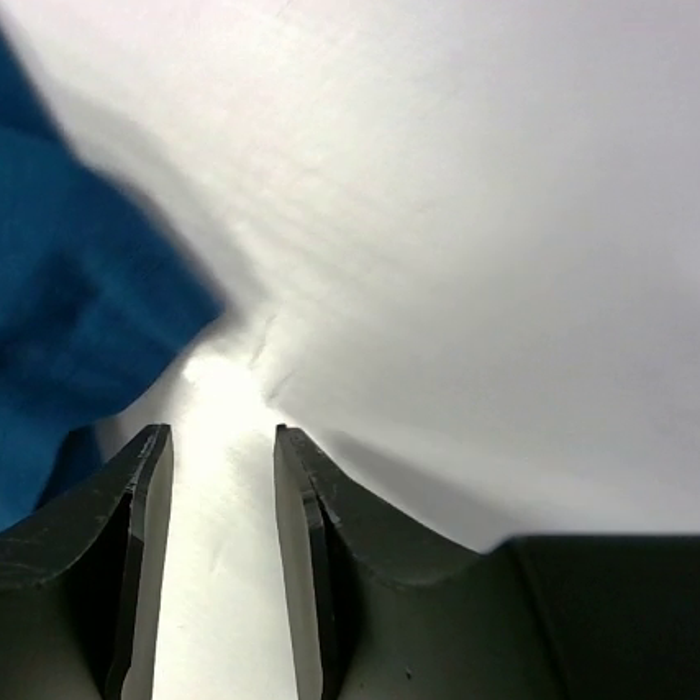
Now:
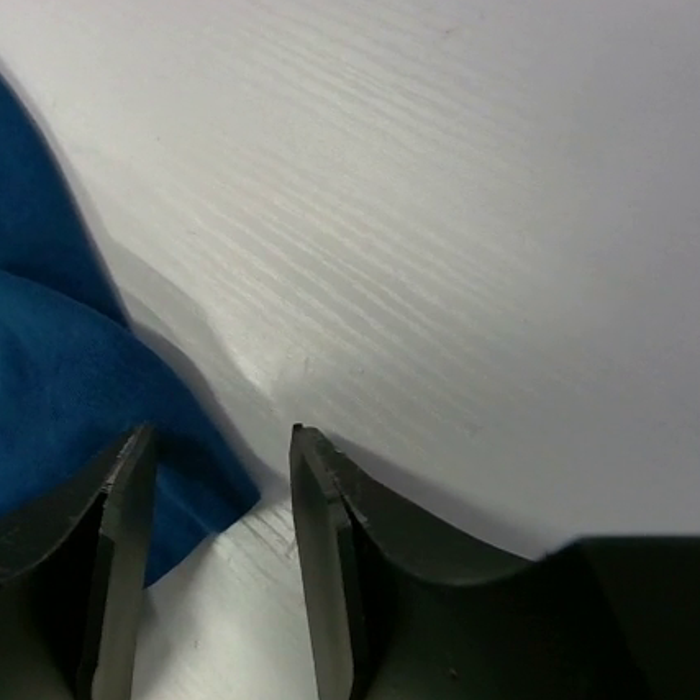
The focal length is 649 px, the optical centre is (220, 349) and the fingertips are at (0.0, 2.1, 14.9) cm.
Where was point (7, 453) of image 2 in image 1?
out of view
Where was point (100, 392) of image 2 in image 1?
[59, 218]
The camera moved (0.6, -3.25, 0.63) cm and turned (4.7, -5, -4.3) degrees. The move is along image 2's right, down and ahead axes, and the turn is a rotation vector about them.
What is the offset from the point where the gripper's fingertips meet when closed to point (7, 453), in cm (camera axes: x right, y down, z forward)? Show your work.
Same point in image 1: out of view, so can't triangulate
Depth ≈ 19.6 cm
Right of the camera = (x - centre x) · depth / focal length = (7 - 220) · 19.6 / 649 = -6.4 cm
Down from the camera = (y - centre y) · depth / focal length = (453 - 349) · 19.6 / 649 = 3.1 cm
From the fingertips = (right, down, depth) - fingertips = (-6.4, 3.1, 19.6) - (0.0, 2.1, 14.9) = (-6.4, 1.0, 4.7) cm
Would the fingertips close on that exact spot? no
